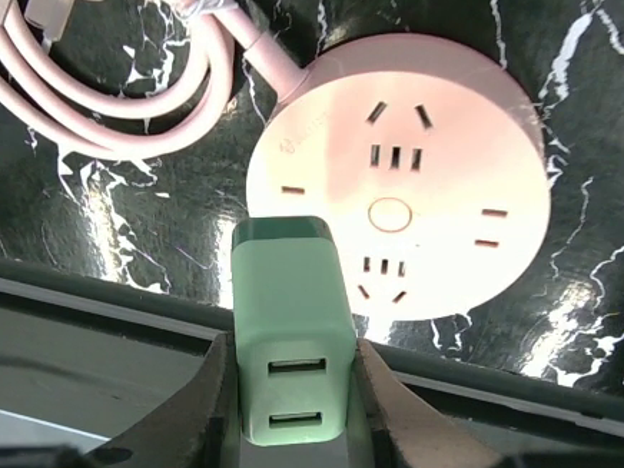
The real-world distance between pixel <600, 309> and pixel <285, 234> is approximately 16 centimeters.
Seen from the camera, pixel <401, 378> lies at a depth of 29 centimeters.
Pixel <600, 309> lies at roughly 23 centimeters from the camera.
Relative to the camera, pixel <318, 128> is deeper than pixel <285, 234> by 3 centimeters.
The distance from the camera to pixel <528, 52> is 18 centimeters.
Relative to the camera, pixel <377, 196> sits at a depth of 18 centimeters.
From where the picture was taken, pixel <444, 431> is about 8 centimeters away.
